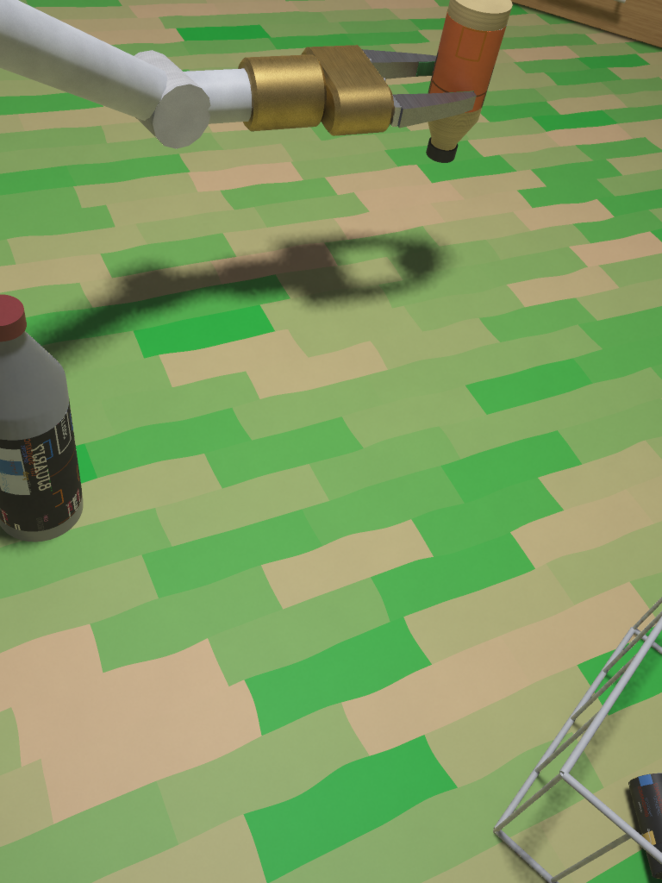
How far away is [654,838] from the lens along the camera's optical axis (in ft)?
1.771

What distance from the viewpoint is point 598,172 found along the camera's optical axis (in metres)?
1.171

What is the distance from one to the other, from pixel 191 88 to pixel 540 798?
1.983 ft

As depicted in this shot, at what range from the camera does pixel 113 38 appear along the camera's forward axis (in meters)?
1.200

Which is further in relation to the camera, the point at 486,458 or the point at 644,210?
the point at 644,210

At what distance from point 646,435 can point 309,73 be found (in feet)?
1.601

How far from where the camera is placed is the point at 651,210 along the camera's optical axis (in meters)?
1.123

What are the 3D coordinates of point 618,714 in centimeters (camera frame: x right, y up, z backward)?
(22.5, -21.4, -62.1)

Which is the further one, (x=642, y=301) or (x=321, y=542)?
(x=642, y=301)

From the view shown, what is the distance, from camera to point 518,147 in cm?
118.1

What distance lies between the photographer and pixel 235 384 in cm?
78.2

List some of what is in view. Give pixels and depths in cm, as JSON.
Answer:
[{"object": "bottle", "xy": [465, 66], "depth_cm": 71.0}]

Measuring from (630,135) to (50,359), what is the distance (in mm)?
1074

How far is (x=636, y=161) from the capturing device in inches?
47.63

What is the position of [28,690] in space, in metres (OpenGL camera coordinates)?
(-0.214, -0.176, -0.562)

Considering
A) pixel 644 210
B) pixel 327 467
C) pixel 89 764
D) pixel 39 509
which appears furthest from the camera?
pixel 644 210

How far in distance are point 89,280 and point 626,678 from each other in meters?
0.648

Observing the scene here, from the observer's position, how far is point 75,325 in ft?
2.623
